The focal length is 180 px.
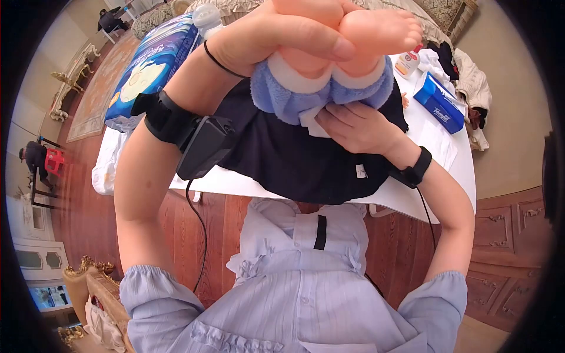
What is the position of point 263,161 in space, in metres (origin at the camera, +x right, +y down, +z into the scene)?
(-0.035, -0.028, 0.319)

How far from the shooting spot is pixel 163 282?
0.425ft

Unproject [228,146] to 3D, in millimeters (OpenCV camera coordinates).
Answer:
(-44, -26, 142)

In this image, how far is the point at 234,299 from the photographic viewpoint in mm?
189

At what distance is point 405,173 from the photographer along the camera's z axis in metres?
0.244

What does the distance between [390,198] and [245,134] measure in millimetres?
312

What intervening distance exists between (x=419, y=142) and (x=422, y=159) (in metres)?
0.161

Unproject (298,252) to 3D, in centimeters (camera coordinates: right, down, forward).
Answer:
(3.2, 15.7, 35.6)

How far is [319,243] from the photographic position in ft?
1.296

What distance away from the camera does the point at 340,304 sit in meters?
0.208

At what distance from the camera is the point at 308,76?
0.114 m

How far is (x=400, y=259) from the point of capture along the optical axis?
0.970 meters

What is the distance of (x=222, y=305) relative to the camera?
0.173 m

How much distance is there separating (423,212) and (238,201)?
3.180 feet

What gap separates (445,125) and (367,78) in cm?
43.6

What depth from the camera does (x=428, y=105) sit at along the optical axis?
1.079ft
